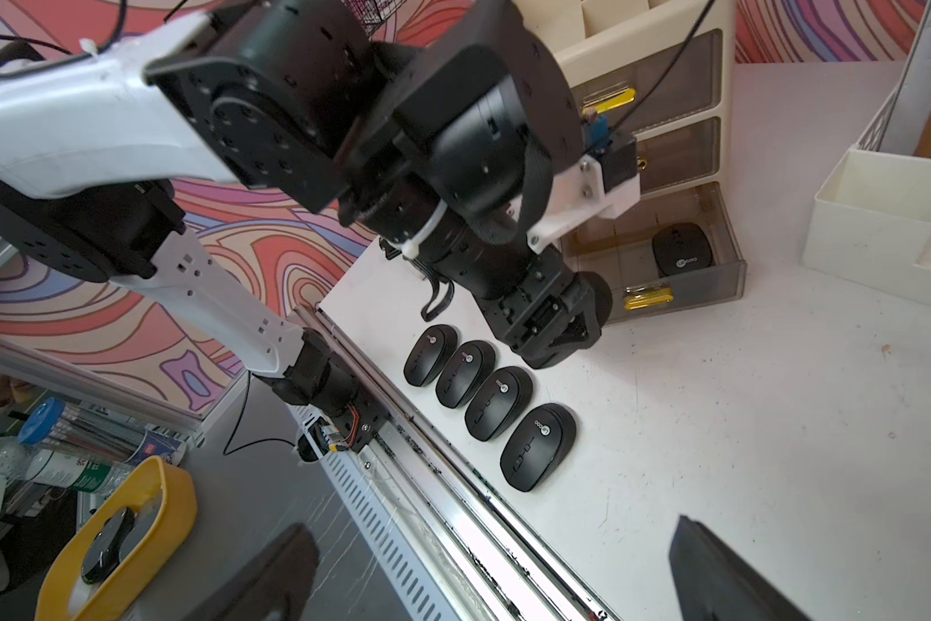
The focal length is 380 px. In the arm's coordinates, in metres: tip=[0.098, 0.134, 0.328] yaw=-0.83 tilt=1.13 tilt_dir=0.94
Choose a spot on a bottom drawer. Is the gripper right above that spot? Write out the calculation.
Bottom drawer: at (701, 286)
Spot straight below the gripper: (644, 602)
Error right in the image ≈ 0.119 m
Error up in the image ≈ 0.260 m
Image right, in the arm's axes = (cos(yaw), sin(yaw)) = (cos(-0.83), sin(-0.83)) = (0.675, -0.738)
Image up, in the arm's axes = (-sin(yaw), cos(yaw)) = (0.738, 0.675)
Move = error right × image right + error up × image up = 0.119 × (0.675, -0.738) + 0.260 × (0.738, 0.675) = (0.272, 0.088) m
Target = tip + move = (0.098, 0.134) + (0.272, 0.088) = (0.370, 0.222) m
Distance to move = √(0.272² + 0.088²) = 0.286 m
Lined up (within 0.02 m)? 0.286 ≥ 0.02, so no
